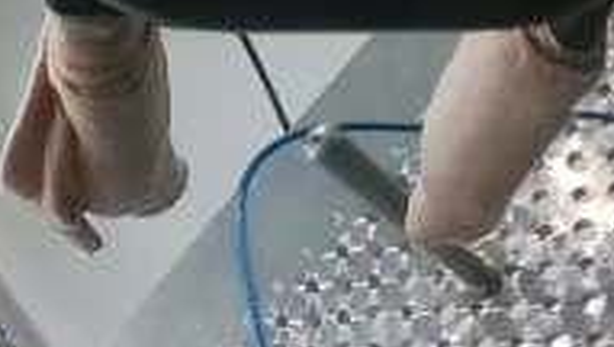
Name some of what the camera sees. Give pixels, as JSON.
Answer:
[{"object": "blue cable", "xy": [245, 271]}, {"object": "post", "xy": [397, 207]}]

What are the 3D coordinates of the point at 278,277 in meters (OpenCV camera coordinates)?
(-0.013, 0.046, 0.430)

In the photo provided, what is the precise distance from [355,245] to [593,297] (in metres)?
0.098

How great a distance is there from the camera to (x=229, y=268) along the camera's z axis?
1.450 feet

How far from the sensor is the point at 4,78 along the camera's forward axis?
150.7 cm

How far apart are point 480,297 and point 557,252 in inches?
1.34

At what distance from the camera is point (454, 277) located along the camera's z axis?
1.302 feet

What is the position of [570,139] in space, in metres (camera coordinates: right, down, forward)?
(0.104, -0.014, 0.395)

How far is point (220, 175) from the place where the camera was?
4.294 feet

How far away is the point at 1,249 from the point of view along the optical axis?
1.413 m

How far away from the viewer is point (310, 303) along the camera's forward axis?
42.0cm

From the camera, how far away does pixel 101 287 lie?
1323 millimetres

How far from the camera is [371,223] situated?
42.0cm

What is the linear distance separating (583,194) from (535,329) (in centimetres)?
5.6

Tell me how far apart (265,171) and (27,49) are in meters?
1.152
